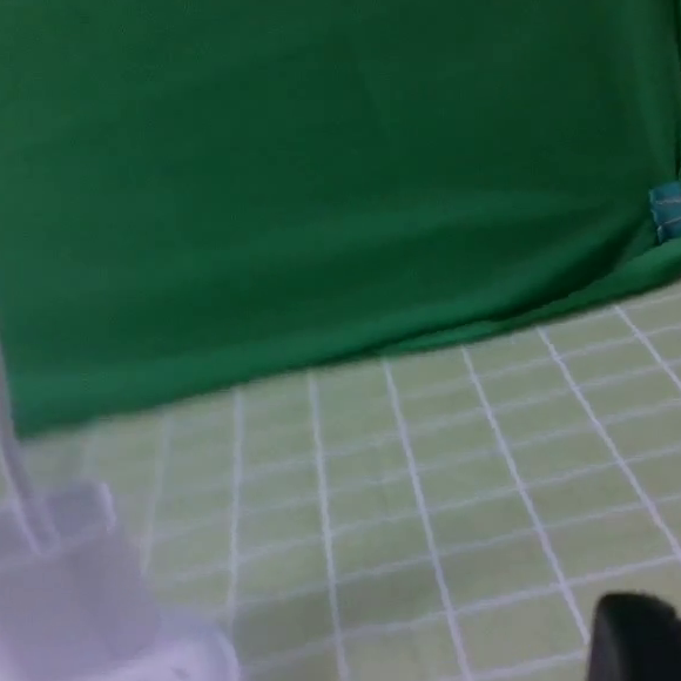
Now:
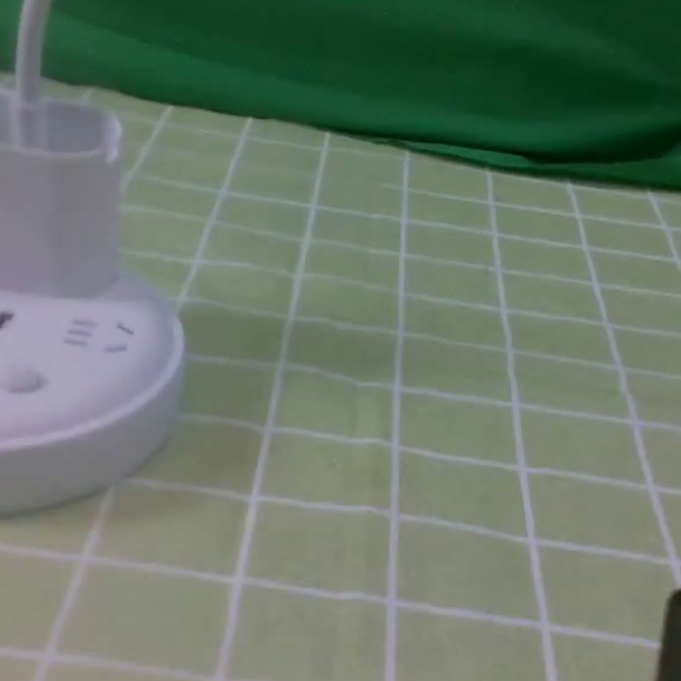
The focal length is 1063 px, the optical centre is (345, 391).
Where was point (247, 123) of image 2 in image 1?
[237, 396]
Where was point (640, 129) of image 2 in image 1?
[583, 255]
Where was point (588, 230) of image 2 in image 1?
[571, 369]
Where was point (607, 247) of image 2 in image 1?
[596, 380]
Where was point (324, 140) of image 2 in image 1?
[309, 380]
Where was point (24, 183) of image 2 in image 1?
[51, 590]
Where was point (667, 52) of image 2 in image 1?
[575, 182]
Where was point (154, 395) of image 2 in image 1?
out of view
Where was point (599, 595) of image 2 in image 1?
out of view
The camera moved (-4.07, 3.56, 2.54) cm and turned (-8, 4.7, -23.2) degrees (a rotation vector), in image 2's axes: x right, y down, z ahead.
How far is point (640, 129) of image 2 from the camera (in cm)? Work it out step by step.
Match in image 1: (583, 255)
Lens distortion: small
Without the rotation = (583, 255) rotated by (8, -4.7, 23.2) degrees = (563, 197)
Shift in x = 563 - 640 = -77 px
Pixels from centre = 563 - 345 = 218 px
Depth = (focal length * move right - pixels from centre * move ahead) / shift = (1063 * (-4.07) - 218 * 2.54) / (-77) = (-4326.41 - 553.72) / (-77) = -4880.13 / (-77) = 63.4 cm
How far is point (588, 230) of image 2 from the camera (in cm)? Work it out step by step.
Match in image 1: (571, 369)
Lens distortion: small
Without the rotation = (571, 369) rotated by (8, -4.7, 23.2) degrees = (505, 298)
Shift in x = 505 - 588 = -83 px
Pixels from centre = 505 - 345 = 160 px
Depth = (focal length * move right - pixels from centre * move ahead) / shift = (1063 * (-4.07) - 160 * 2.54) / (-83) = (-4326.41 - 406.4) / (-83) = -4732.81 / (-83) = 57.0 cm
